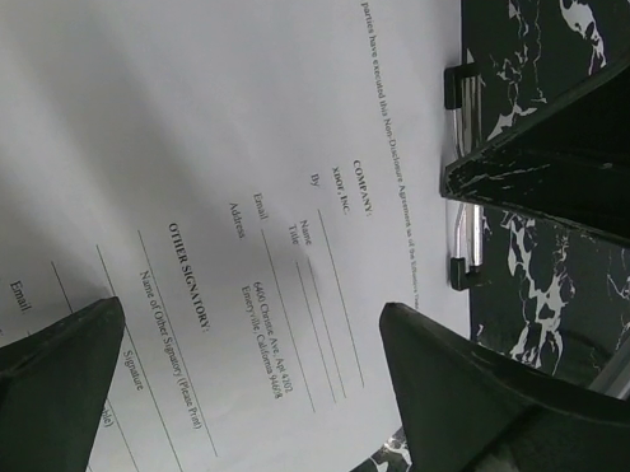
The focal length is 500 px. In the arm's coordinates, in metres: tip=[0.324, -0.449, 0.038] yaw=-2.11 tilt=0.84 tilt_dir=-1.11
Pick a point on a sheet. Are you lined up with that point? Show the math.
Sheet: pixel (191, 130)
Spot straight below the gripper: (216, 297)
Offset right in the image ~ -0.007 m
Offset up in the image ~ 0.055 m
Image right, in the arm's axes = (cos(yaw), sin(yaw)) = (cos(-2.11), sin(-2.11)) = (-0.513, -0.858)
Image up, in the arm's axes = (-sin(yaw), cos(yaw)) = (0.858, -0.513)
Move = offset right * image right + offset up * image up = -0.007 * (-0.513, -0.858) + 0.055 * (0.858, -0.513) = (0.051, -0.022) m
Target = tip + move = (0.324, -0.449) + (0.051, -0.022) = (0.375, -0.471) m
Length of the move = sqrt(0.051**2 + (-0.022)**2) = 0.056 m
Lined up (within 0.02 m)? 0.056 >= 0.02, so no
